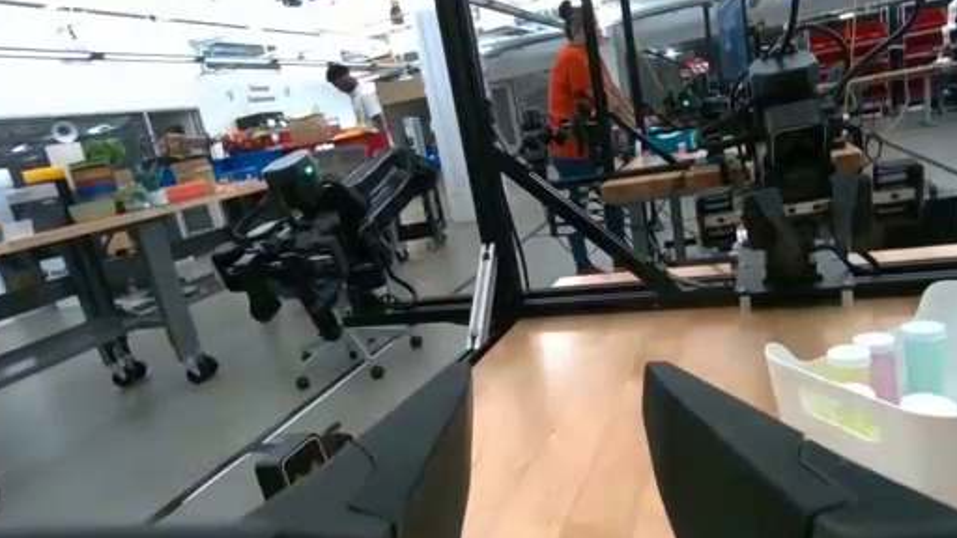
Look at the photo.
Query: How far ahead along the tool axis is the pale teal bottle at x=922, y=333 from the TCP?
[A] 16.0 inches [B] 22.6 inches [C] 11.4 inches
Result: [C] 11.4 inches
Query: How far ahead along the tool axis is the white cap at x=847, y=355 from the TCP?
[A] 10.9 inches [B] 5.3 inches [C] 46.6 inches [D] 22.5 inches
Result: [A] 10.9 inches
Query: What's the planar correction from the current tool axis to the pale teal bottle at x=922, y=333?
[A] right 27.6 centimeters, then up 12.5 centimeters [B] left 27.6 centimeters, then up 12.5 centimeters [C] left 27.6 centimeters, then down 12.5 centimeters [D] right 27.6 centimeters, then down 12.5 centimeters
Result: [D] right 27.6 centimeters, then down 12.5 centimeters
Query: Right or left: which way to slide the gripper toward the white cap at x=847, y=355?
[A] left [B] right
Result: [B] right
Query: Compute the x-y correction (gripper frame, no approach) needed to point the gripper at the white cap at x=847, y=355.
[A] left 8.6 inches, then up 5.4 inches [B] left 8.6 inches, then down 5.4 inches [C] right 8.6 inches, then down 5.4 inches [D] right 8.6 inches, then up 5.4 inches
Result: [C] right 8.6 inches, then down 5.4 inches
